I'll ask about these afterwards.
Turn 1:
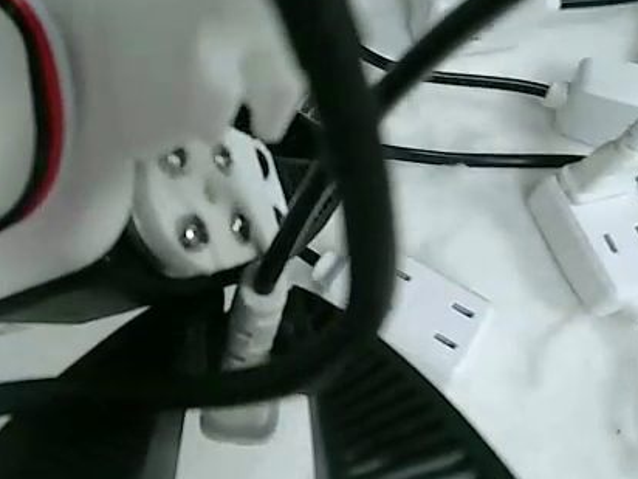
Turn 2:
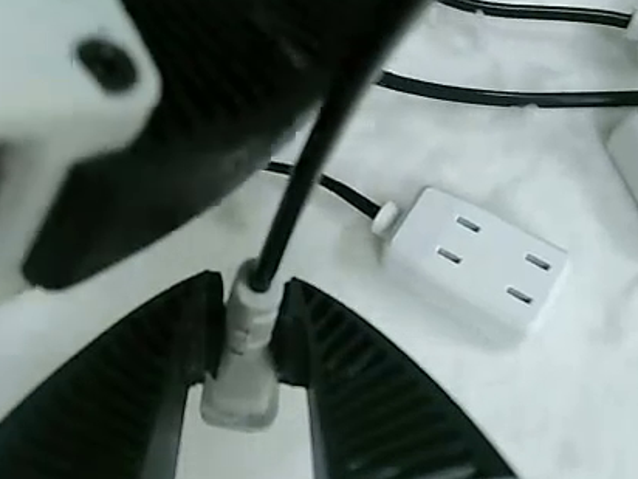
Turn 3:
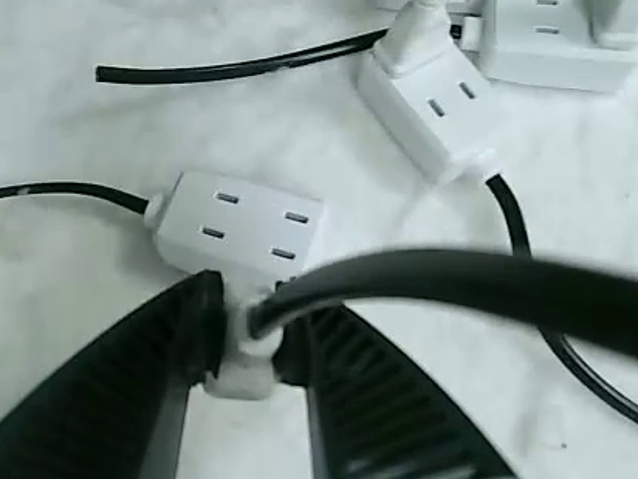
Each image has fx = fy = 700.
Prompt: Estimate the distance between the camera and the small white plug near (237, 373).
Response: 129 millimeters.

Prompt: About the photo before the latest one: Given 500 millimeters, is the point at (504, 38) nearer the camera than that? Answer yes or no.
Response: Yes.

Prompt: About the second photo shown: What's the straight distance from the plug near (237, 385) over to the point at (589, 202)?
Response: 147 millimeters.

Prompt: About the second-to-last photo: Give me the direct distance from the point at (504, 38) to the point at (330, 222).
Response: 97 millimeters.

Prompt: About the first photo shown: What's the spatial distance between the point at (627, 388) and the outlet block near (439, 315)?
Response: 69 millimeters.

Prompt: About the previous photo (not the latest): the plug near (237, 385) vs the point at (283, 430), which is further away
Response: The point at (283, 430).

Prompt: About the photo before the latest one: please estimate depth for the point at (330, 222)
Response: 226 millimeters.

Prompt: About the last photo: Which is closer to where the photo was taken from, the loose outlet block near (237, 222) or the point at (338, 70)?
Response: The loose outlet block near (237, 222).

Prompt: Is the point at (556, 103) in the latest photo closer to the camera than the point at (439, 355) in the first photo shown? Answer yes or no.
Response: No.

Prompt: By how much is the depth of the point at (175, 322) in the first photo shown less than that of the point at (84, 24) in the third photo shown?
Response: 136 millimeters.

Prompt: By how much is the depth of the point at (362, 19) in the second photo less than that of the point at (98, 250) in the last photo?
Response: 130 millimeters.

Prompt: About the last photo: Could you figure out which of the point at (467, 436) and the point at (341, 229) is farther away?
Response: The point at (341, 229).

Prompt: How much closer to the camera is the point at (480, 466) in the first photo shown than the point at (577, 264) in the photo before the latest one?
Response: 134 millimeters.

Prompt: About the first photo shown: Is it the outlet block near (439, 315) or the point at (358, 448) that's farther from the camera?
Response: The outlet block near (439, 315).

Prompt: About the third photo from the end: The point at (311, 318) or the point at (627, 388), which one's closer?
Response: The point at (311, 318).

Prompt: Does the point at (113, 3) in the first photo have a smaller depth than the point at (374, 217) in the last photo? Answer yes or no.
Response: Yes.

